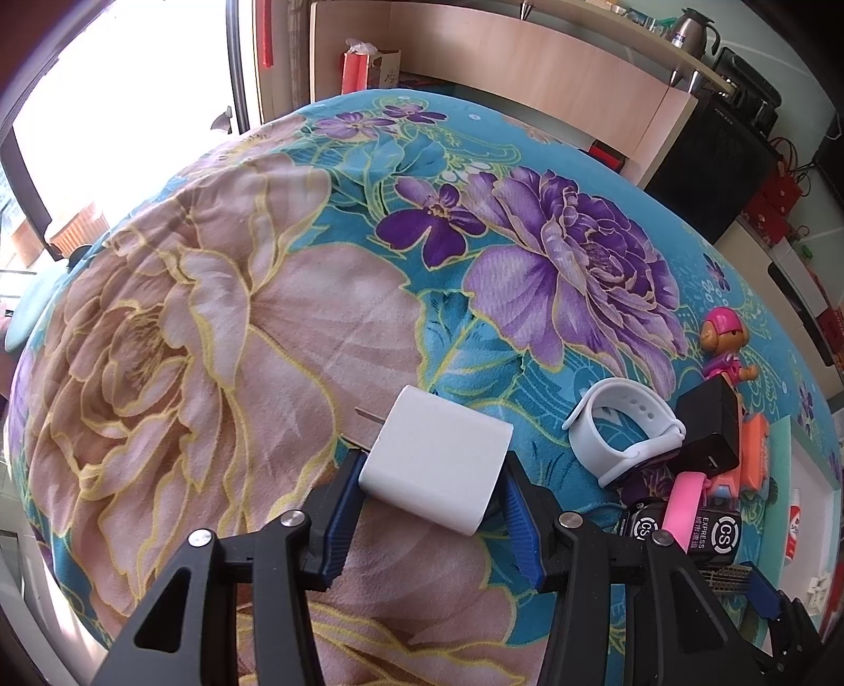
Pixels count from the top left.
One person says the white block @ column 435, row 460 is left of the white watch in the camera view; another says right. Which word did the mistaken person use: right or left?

right

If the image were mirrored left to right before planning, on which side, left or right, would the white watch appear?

left

